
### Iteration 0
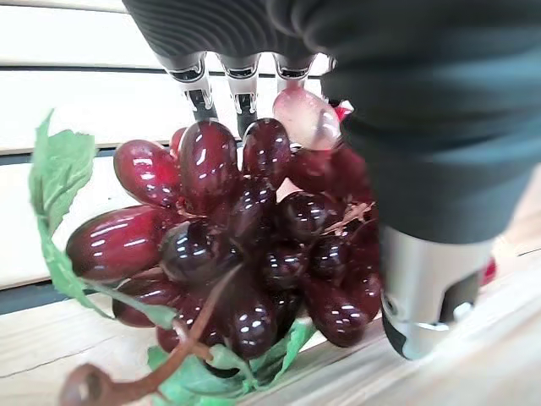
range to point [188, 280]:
8 cm
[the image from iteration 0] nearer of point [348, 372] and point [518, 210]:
point [348, 372]
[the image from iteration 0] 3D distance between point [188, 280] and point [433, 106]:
8 cm

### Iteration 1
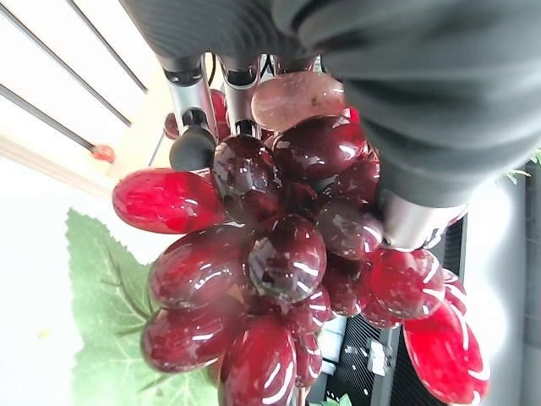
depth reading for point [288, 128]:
10 cm
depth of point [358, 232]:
8 cm
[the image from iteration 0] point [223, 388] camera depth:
9 cm
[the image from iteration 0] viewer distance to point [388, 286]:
7 cm
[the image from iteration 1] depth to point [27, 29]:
31 cm
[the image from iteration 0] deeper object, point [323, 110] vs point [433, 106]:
point [323, 110]
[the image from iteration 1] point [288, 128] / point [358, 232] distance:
5 cm
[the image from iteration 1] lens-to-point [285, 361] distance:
8 cm
